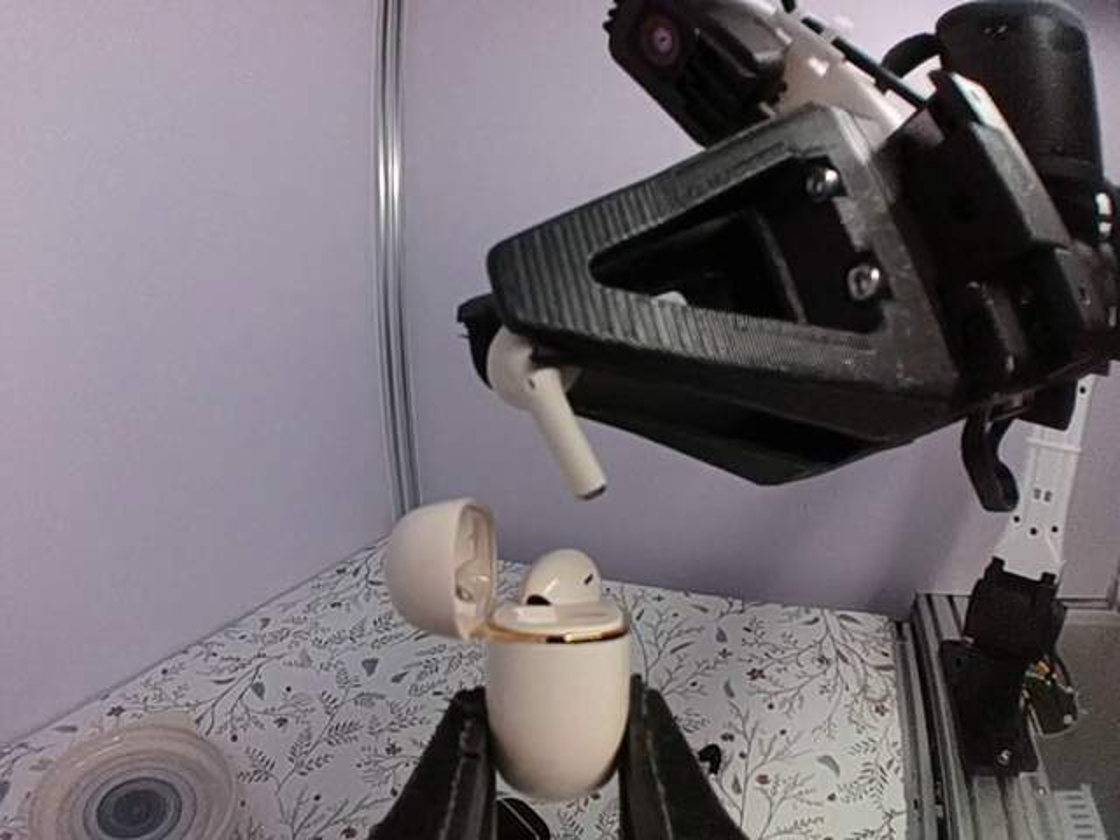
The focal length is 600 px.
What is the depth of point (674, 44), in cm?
13.7
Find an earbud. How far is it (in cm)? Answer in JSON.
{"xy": [534, 389], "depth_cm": 9.1}
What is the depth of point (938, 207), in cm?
9.4
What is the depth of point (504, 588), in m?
0.725
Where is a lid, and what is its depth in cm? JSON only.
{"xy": [441, 559], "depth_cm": 8.2}
